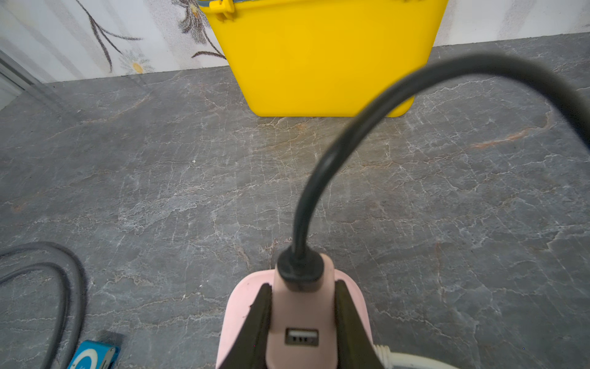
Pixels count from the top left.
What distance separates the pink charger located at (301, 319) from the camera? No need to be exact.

Around 3 inches.

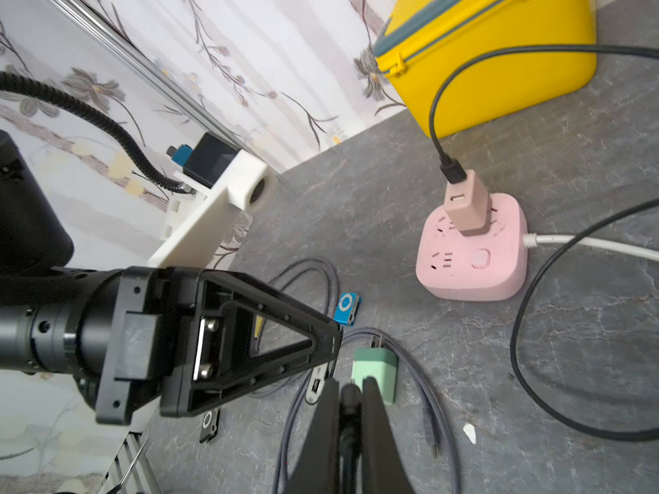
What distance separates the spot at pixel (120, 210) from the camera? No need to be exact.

Around 28 inches.

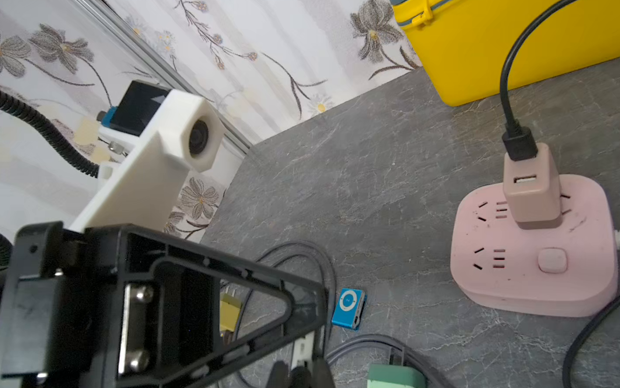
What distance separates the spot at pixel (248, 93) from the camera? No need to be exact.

Around 30 inches.

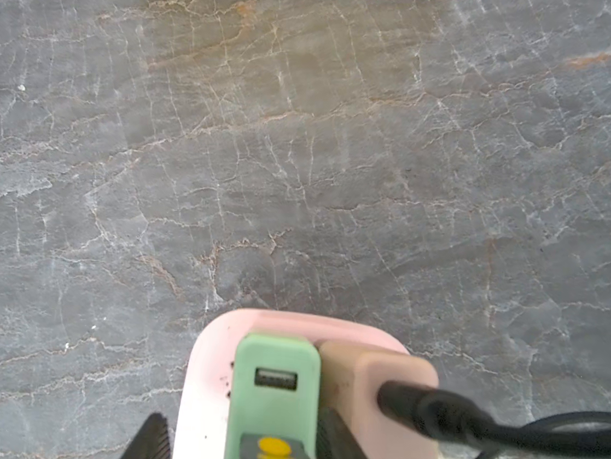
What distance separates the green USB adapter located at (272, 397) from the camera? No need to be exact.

Around 4 inches.

